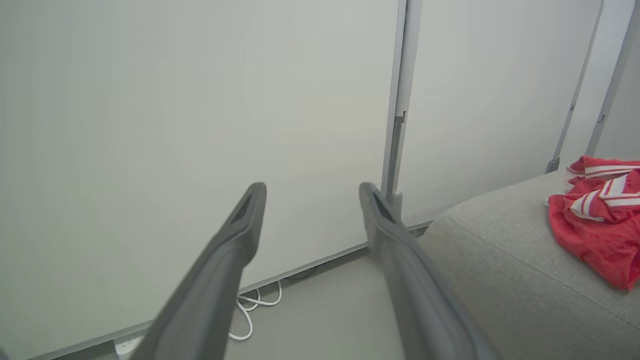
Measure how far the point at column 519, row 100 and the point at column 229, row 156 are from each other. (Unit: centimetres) 110.3 centimetres
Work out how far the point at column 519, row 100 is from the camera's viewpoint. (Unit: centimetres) 94.3 centimetres
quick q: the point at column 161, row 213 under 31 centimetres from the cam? no
